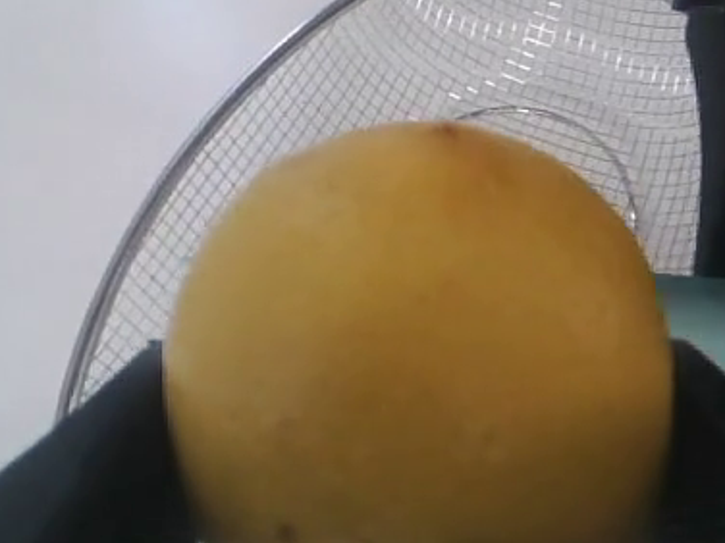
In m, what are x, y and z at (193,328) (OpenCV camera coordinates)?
(-0.017, 0.006, 0.097)

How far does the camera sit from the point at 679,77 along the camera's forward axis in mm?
381

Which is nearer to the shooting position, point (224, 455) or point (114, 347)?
point (224, 455)

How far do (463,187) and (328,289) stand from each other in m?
0.017

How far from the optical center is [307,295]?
0.090m

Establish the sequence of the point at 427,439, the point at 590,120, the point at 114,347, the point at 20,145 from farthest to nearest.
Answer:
1. the point at 20,145
2. the point at 590,120
3. the point at 114,347
4. the point at 427,439

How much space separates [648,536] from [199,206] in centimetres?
31.3

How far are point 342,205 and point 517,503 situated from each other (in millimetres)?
32

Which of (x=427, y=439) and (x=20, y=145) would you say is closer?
(x=427, y=439)

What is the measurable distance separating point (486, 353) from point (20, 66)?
0.471 meters

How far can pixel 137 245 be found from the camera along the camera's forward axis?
14.64 inches

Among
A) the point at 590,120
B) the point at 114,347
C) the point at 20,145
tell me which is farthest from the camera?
the point at 20,145

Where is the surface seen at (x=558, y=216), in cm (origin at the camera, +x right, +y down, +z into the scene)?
(2.0, -0.5, 9.4)

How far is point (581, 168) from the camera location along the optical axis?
402mm

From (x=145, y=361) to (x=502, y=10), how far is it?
1.107ft

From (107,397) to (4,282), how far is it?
358mm

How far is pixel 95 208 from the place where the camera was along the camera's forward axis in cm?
44.7

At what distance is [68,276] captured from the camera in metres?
0.430

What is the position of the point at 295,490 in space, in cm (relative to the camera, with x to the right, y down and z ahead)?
(-0.6, 2.0, 9.0)

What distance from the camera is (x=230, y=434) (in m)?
0.092

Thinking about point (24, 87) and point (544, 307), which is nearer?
point (544, 307)

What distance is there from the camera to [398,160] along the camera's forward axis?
0.311 feet

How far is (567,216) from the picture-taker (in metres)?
0.095
